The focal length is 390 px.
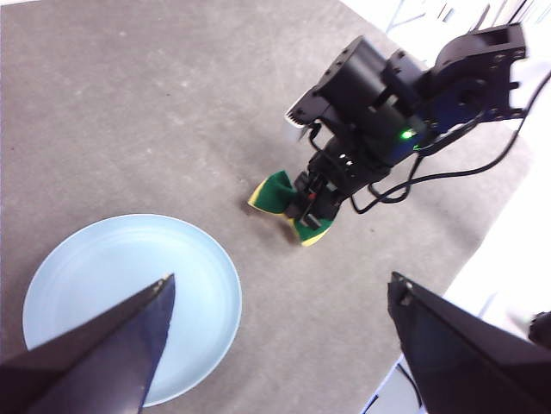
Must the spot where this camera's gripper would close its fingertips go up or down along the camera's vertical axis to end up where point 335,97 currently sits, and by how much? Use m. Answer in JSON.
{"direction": "up", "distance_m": 0.127}

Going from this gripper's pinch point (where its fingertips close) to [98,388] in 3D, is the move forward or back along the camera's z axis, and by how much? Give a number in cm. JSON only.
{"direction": "back", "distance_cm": 4.7}

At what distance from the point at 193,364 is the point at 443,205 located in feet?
1.50

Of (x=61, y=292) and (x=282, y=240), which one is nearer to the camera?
(x=61, y=292)

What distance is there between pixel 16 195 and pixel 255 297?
29.4 cm

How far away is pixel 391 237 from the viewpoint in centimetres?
56.5

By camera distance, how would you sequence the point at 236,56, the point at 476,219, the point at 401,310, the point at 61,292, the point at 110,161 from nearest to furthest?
the point at 401,310 → the point at 61,292 → the point at 110,161 → the point at 476,219 → the point at 236,56

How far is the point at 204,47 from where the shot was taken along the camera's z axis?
71.4 cm

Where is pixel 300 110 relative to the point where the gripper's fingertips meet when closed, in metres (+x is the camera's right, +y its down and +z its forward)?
(0.018, -0.117, 0.232)

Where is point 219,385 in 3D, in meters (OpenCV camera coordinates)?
(-0.061, 0.173, 0.384)

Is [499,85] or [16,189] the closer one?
[499,85]

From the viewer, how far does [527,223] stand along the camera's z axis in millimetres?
665

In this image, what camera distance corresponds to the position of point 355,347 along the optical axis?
0.45 m

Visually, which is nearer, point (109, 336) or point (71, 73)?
point (109, 336)

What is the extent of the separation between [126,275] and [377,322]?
0.29m

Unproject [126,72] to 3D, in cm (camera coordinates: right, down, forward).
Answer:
(-24.5, -21.1, 61.6)

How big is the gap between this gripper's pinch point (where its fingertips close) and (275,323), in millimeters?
323

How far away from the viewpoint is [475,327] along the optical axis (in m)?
0.09

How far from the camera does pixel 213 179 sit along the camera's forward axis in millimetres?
537

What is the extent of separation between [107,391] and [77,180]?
44.6 cm

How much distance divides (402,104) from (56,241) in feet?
1.25

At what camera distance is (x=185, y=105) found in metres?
0.61

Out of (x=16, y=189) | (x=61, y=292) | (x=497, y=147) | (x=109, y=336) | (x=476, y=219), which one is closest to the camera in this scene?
(x=109, y=336)

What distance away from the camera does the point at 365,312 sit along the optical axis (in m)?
0.48

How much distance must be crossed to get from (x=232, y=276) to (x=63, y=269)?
170mm

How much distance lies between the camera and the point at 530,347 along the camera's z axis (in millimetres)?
84

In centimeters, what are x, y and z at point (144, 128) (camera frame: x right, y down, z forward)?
(-19.6, -11.2, 55.8)
